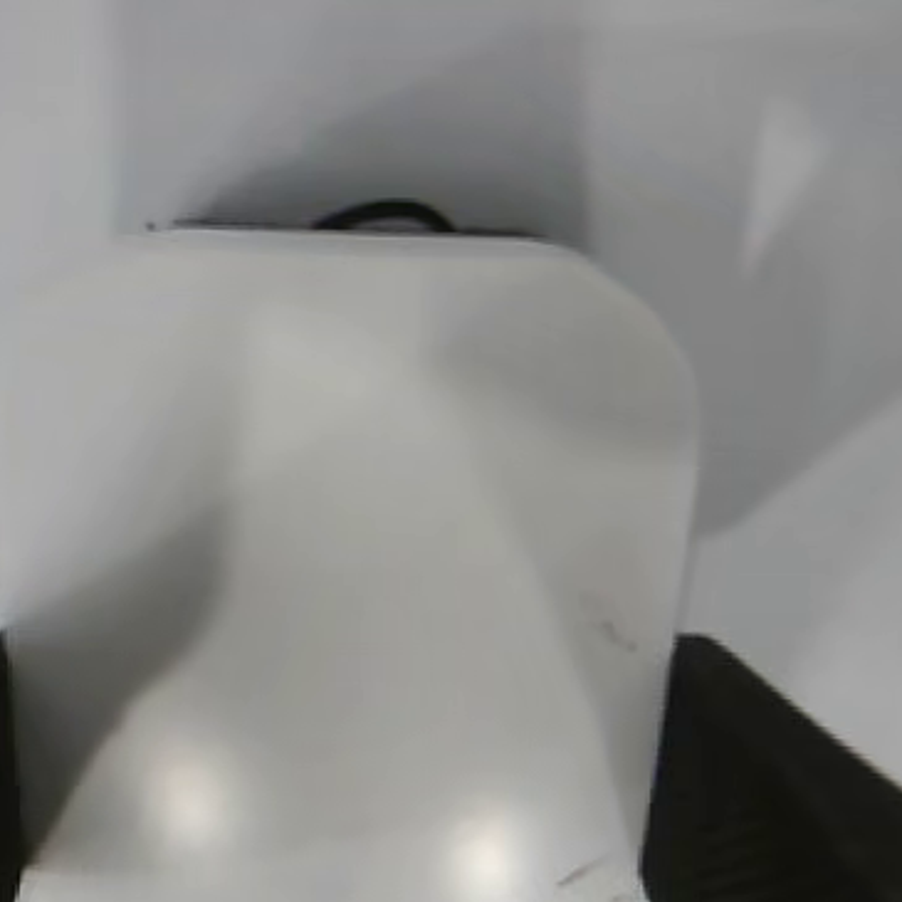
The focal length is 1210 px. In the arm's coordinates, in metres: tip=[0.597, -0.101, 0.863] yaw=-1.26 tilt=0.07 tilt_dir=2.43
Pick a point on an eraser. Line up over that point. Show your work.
Eraser: at (347, 656)
Spot straight below the gripper: (330, 718)
Offset right in the picture ≈ 0.002 m
Offset up in the picture ≈ 0.014 m
Picture right, in the arm's axes = (cos(yaw), sin(yaw)) = (cos(-1.26), sin(-1.26)) = (0.306, -0.952)
Picture up, in the arm's axes = (-sin(yaw), cos(yaw)) = (0.952, 0.306)
Move = offset right × picture right + offset up × picture up = 0.002 × (0.306, -0.952) + 0.014 × (0.952, 0.306) = (0.014, 0.002) m
Goal = tip + move = (0.597, -0.101) + (0.014, 0.002) = (0.611, -0.099) m
Length of the move = √(0.014² + 0.002²) = 0.014 m
Lined up already (within 0.02 m)? 0.014 < 0.02, so yes
